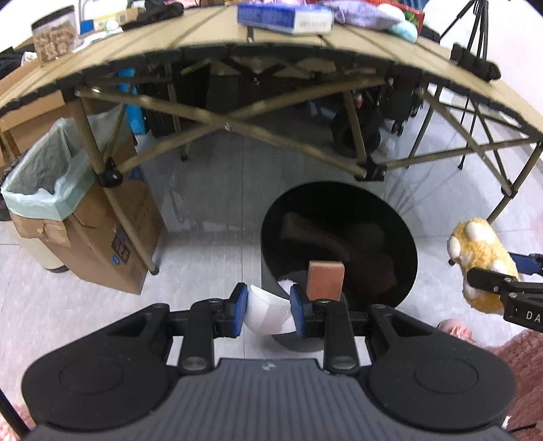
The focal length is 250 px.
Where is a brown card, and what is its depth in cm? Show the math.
Location: (325, 279)
Endpoints: (307, 280), (343, 281)
Apparent size = √((343 - 307)² + (281 - 280)²) = 36 px
Physical size ≈ 7.3 cm
Distance = focal length × physical size / apparent size = 250 × 7.3 / 36 = 50.7 cm
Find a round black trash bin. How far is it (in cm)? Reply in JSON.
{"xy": [339, 244], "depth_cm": 46.9}
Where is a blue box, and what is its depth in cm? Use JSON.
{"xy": [285, 18], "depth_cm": 15.3}
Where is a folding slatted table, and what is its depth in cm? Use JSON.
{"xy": [203, 54], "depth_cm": 14.2}
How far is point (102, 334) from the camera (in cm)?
6.4
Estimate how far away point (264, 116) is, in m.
1.008
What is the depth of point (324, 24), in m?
0.167
